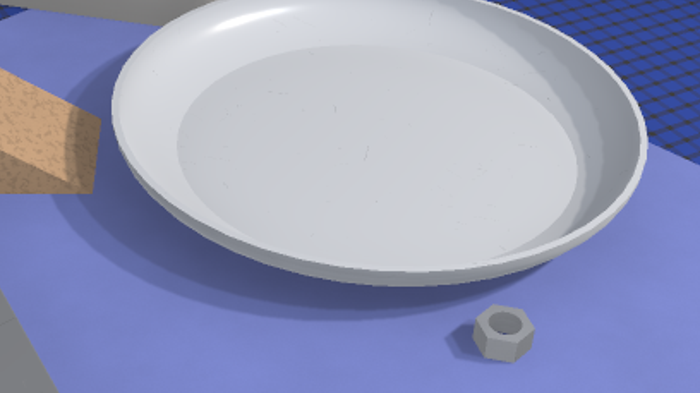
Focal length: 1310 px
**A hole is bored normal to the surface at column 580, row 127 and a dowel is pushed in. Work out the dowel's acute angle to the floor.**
65 degrees.

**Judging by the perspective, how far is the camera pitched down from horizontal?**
36 degrees.

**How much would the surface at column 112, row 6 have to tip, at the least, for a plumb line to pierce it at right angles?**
90 degrees.

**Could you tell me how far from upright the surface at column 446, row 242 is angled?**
90 degrees.

